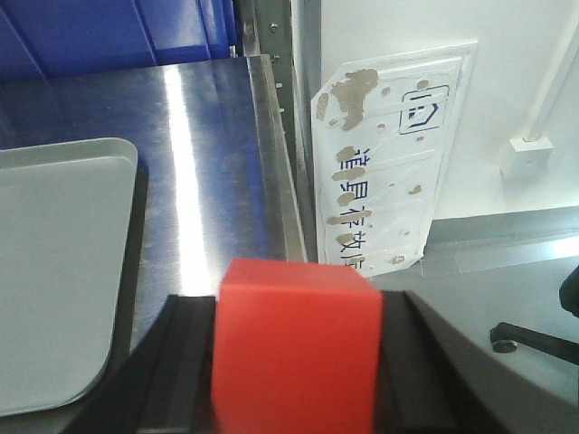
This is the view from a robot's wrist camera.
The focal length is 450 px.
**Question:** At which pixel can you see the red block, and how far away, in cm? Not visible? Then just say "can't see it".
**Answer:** (294, 349), 9 centimeters

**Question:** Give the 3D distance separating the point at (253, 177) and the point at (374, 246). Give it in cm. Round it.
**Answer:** 81 centimeters

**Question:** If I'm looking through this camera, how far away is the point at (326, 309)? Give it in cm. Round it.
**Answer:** 9 centimeters

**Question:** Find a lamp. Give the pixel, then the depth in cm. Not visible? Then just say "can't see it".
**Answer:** can't see it

